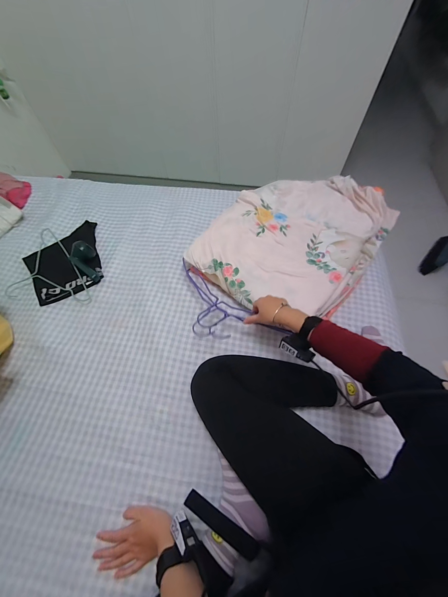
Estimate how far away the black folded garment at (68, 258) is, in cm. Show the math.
Endpoints: (22, 260), (97, 225)
Actual size ≈ 28.1 cm
Apparent size = √((97 - 22)² + (260 - 225)²) = 83 px
Focal length ≈ 240 px
Distance from the camera = focal length × actual size / apparent size = 240 × 28.1 / 83 = 81.3 cm
